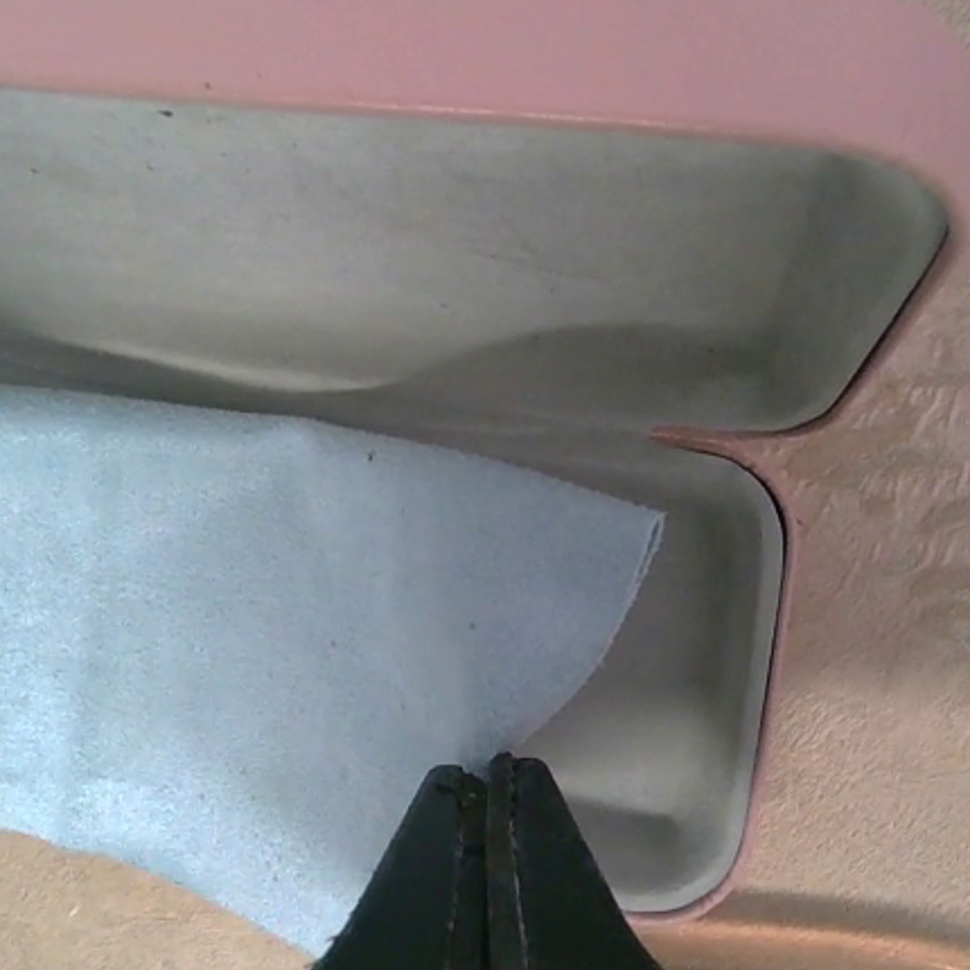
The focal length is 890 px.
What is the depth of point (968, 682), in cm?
13.3
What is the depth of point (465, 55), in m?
0.066
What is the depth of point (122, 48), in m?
0.069
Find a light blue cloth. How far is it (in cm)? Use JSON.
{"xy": [172, 639], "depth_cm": 13.0}
